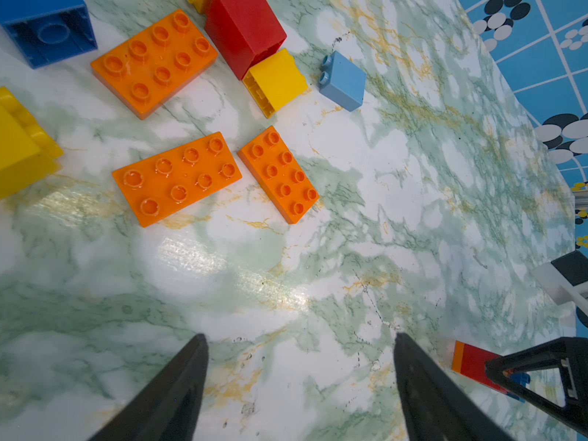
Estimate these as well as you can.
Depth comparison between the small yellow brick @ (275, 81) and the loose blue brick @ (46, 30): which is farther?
The small yellow brick is the more distant one.

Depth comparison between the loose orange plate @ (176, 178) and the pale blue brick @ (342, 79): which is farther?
The pale blue brick is the more distant one.

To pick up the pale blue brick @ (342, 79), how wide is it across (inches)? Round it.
That'd be about 2 in.

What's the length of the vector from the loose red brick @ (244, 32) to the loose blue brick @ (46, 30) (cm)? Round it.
Looks like 10 cm.

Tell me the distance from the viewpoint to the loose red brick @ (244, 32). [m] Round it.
Its depth is about 0.15 m.

